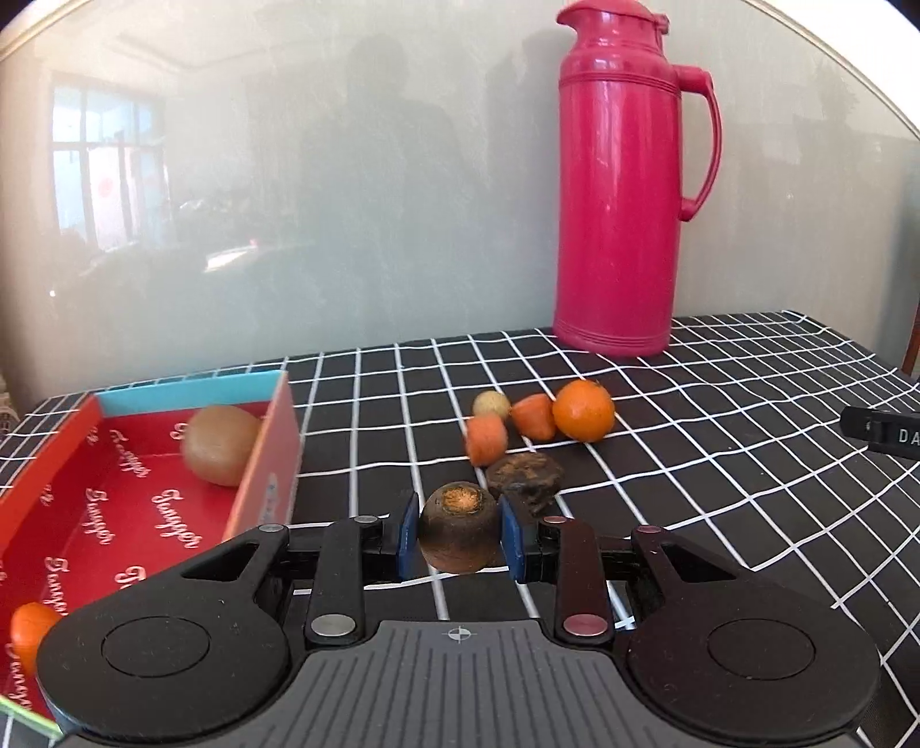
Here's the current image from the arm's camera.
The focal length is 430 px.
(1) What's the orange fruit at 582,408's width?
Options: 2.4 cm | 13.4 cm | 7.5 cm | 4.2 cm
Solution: 4.2 cm
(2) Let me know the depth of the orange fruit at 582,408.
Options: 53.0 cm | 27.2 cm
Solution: 27.2 cm
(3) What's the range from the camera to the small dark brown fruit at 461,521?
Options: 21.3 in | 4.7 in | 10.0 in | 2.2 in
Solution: 4.7 in
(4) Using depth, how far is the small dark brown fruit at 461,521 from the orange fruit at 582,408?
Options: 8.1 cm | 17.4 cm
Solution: 17.4 cm
